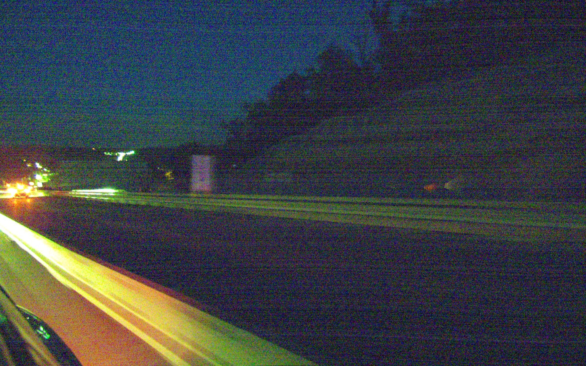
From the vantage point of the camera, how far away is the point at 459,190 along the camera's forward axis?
38.3m

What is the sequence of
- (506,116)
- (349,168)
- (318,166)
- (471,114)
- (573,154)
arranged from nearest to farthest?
(573,154), (506,116), (471,114), (349,168), (318,166)

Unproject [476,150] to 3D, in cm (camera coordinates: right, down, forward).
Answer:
(2515, -407, 4076)

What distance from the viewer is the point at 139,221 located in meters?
13.2

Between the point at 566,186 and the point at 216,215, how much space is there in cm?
3675

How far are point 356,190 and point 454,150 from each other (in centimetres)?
1466

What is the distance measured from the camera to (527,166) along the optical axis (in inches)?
1462

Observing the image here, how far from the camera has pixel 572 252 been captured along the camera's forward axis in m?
6.06

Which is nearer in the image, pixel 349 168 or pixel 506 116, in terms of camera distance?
pixel 506 116

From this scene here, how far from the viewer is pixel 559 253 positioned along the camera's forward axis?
602cm

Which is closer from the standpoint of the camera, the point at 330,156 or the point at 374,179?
the point at 374,179

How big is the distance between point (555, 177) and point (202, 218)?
41085 mm

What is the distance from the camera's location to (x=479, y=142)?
40695mm

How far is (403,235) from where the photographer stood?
27.4 ft

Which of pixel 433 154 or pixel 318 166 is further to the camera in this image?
pixel 318 166

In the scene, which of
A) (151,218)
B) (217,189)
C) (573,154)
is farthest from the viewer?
(217,189)

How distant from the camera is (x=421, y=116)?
46030 millimetres

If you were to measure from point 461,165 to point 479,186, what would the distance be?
5.58 metres

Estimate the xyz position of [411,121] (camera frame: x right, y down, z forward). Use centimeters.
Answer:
(1894, -910, 4696)

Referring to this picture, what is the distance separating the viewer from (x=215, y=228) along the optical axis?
34.6ft

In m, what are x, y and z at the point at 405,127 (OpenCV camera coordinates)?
(18.17, -8.20, 47.40)

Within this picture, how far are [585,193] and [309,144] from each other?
3940 cm

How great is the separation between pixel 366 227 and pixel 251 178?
6109cm
